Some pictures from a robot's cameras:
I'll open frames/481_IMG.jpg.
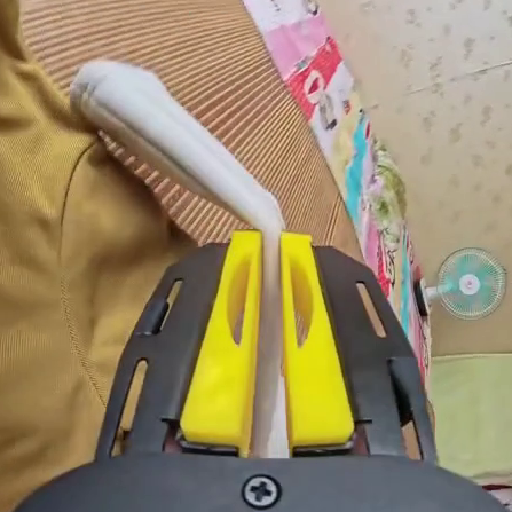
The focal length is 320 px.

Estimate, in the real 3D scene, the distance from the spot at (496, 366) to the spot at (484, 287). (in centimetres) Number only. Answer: 105
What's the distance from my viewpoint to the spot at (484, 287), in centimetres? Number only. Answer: 131
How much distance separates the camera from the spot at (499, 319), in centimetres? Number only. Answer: 171
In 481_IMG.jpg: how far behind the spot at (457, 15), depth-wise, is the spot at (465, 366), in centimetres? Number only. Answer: 108
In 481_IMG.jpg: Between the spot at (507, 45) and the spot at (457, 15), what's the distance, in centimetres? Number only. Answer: 24
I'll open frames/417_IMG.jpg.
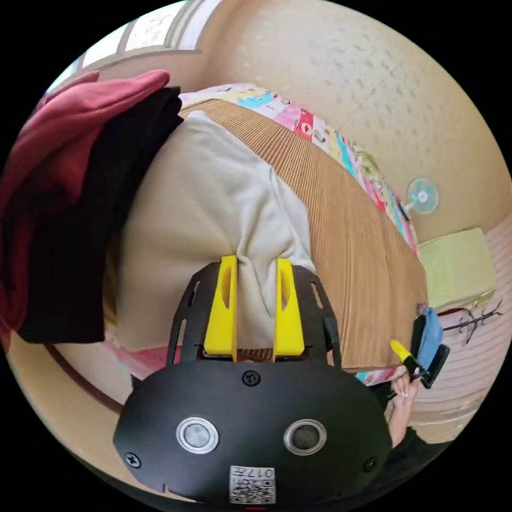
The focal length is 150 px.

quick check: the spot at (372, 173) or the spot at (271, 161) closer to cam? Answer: spot at (271, 161)
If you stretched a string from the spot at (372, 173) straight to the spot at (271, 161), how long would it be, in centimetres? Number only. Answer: 101
